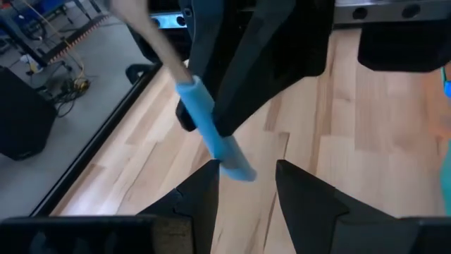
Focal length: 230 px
the pale blue handle at pixel (x=211, y=130) in-plane fingertip correction - Left: 17 millimetres; up: 24 millimetres
